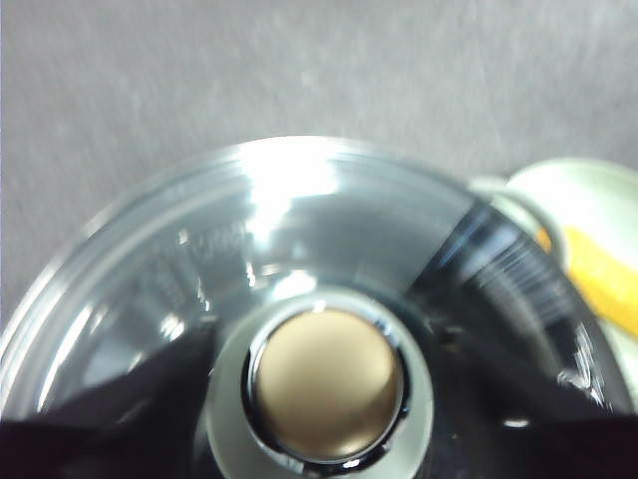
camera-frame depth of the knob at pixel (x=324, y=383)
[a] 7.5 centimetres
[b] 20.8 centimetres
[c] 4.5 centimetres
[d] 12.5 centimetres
d
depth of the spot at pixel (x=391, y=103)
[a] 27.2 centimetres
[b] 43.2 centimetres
b
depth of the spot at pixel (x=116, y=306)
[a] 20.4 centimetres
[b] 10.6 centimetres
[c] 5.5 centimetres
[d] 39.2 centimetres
a
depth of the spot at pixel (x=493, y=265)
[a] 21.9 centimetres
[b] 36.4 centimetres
a
